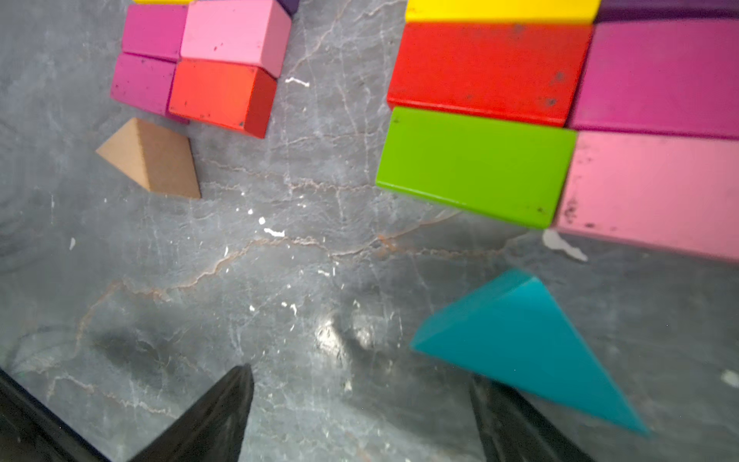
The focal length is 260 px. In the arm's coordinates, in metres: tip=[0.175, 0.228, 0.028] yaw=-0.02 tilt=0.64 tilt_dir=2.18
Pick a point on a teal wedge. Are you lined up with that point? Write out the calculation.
Teal wedge: pixel (519, 348)
Where the gripper would land if it went straight down: (382, 354)
Error right in the image ≈ 0.049 m
Error up in the image ≈ 0.019 m
Image right, in the arm's axes = (cos(yaw), sin(yaw)) = (cos(-0.02), sin(-0.02)) = (1.000, -0.020)
Image up, in the arm's axes = (-sin(yaw), cos(yaw)) = (0.020, 1.000)
Move = error right · image right + error up · image up = 0.049 · (1.000, -0.020) + 0.019 · (0.020, 1.000) = (0.049, 0.018) m
Goal = tip + move = (0.175, 0.228) + (0.049, 0.018) = (0.224, 0.246) m
Distance to move = √(0.049² + 0.018²) = 0.052 m
Lined up (within 0.02 m)? 0.052 ≥ 0.02, so no
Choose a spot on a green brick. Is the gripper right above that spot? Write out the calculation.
Green brick: pixel (475, 167)
Where the gripper would land if it went straight down: (382, 354)
Error right in the image ≈ 0.039 m
Error up in the image ≈ 0.071 m
Image right, in the arm's axes = (cos(yaw), sin(yaw)) = (cos(-0.02), sin(-0.02)) = (1.000, -0.020)
Image up, in the arm's axes = (-sin(yaw), cos(yaw)) = (0.020, 1.000)
Move = error right · image right + error up · image up = 0.039 · (1.000, -0.020) + 0.071 · (0.020, 1.000) = (0.040, 0.070) m
Goal = tip + move = (0.175, 0.228) + (0.040, 0.070) = (0.215, 0.298) m
Distance to move = √(0.040² + 0.070²) = 0.081 m
Lined up (within 0.02 m)? 0.081 ≥ 0.02, so no
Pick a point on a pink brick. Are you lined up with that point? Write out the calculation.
Pink brick: pixel (656, 192)
Where the gripper would land if it went straight down: (382, 354)
Error right in the image ≈ 0.085 m
Error up in the image ≈ 0.060 m
Image right, in the arm's axes = (cos(yaw), sin(yaw)) = (cos(-0.02), sin(-0.02)) = (1.000, -0.020)
Image up, in the arm's axes = (-sin(yaw), cos(yaw)) = (0.020, 1.000)
Move = error right · image right + error up · image up = 0.085 · (1.000, -0.020) + 0.060 · (0.020, 1.000) = (0.086, 0.058) m
Goal = tip + move = (0.175, 0.228) + (0.086, 0.058) = (0.261, 0.286) m
Distance to move = √(0.086² + 0.058²) = 0.104 m
Lined up (within 0.02 m)? 0.104 ≥ 0.02, so no
